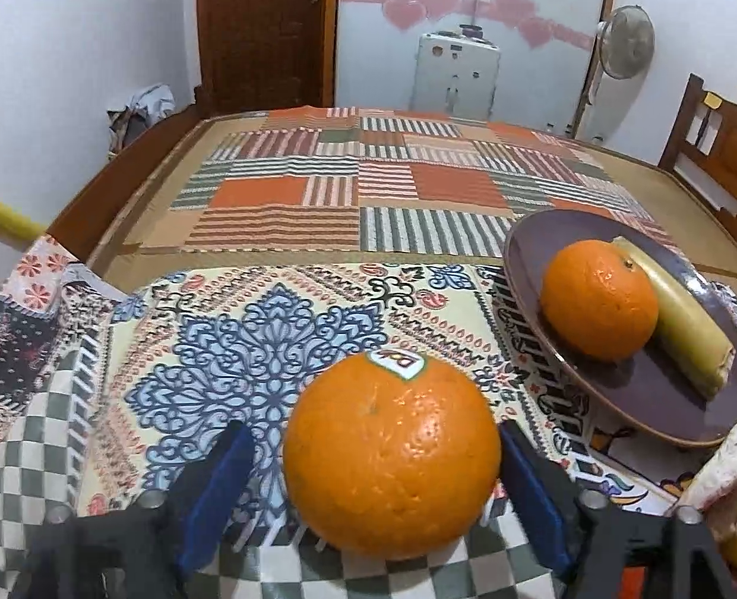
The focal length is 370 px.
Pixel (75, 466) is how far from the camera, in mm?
130
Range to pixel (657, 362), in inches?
6.4
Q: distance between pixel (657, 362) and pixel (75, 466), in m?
0.329
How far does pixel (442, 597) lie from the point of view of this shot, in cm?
9.3
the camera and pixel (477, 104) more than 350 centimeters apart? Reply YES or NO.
NO
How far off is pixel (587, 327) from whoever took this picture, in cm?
14.2
